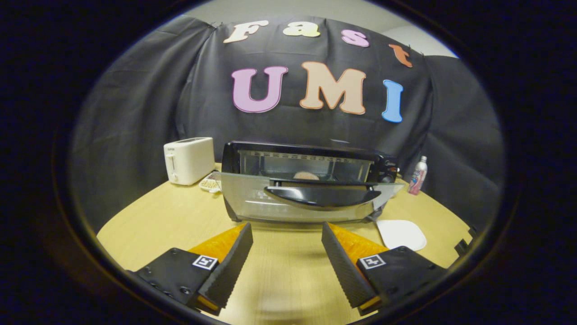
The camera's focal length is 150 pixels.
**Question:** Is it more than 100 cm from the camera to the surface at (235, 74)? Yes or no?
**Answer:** No.

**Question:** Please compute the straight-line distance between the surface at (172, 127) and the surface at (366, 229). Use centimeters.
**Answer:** roughly 103.5 cm

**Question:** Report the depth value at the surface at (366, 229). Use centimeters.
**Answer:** I'd say 29.7 cm.

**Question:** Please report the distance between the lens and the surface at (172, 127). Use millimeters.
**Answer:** Approximately 623 mm.

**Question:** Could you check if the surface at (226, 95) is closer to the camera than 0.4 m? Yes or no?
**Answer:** No.

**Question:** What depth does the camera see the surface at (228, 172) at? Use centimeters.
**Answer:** 22.8 cm, roughly.

